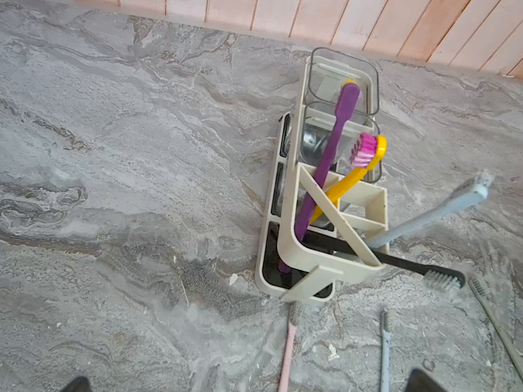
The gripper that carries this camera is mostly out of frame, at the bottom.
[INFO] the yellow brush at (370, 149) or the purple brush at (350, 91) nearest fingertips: the yellow brush
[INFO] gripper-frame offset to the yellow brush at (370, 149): right by 2.7 inches; up by 1.2 inches; forward by 4.5 inches
